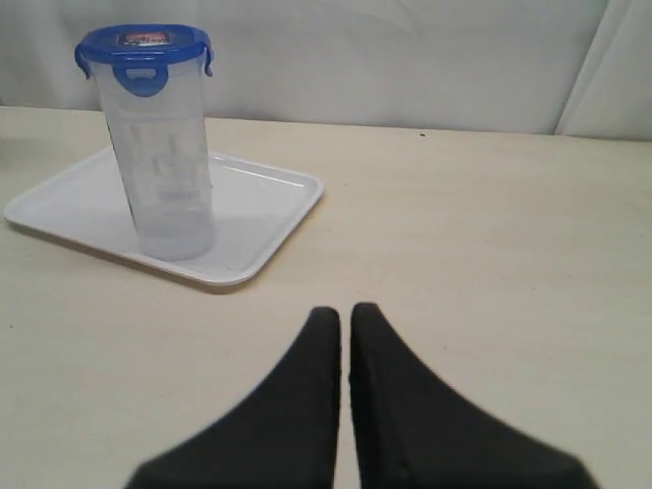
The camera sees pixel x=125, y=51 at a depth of 12.1 inches.
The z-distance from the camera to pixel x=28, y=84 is 27.6 inches.
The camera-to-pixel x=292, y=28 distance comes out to 25.4 inches.
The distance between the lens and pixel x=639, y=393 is 13.6 inches.
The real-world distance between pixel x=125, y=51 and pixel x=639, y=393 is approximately 15.9 inches.
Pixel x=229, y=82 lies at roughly 27.1 inches from the camera.
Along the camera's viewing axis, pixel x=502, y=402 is 13.1 inches out.
